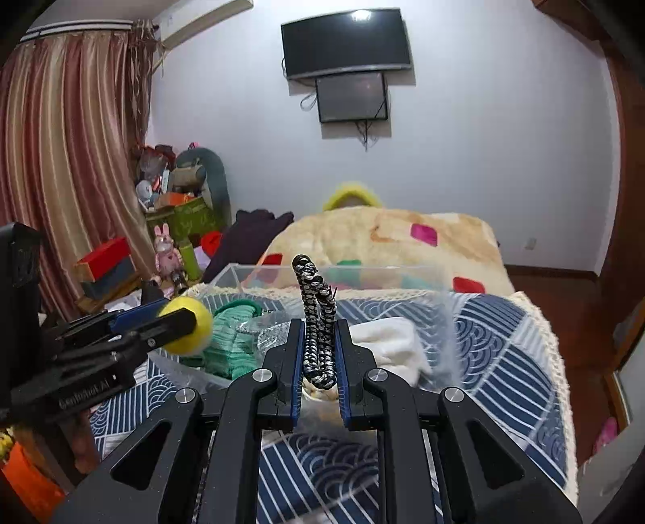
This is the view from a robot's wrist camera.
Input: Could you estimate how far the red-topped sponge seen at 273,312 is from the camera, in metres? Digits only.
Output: not in the image
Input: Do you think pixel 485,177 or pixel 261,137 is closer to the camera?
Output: pixel 485,177
